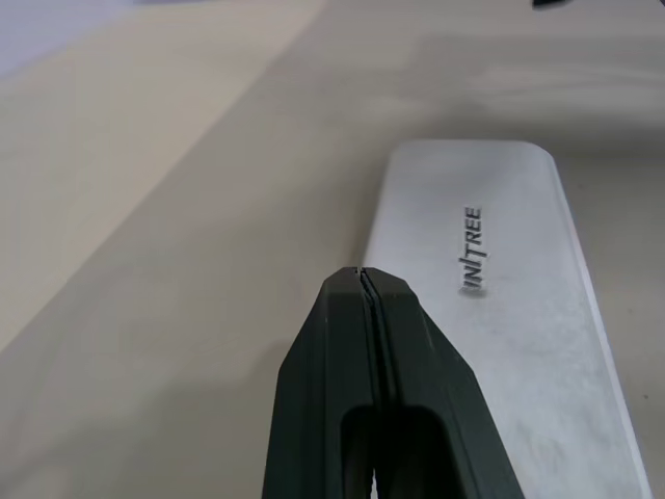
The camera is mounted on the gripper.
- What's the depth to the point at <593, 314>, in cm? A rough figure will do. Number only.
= 12
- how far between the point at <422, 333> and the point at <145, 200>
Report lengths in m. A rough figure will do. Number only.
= 0.27
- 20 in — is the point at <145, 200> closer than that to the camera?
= Yes
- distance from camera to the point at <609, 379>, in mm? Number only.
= 108
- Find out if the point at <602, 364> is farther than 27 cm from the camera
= No
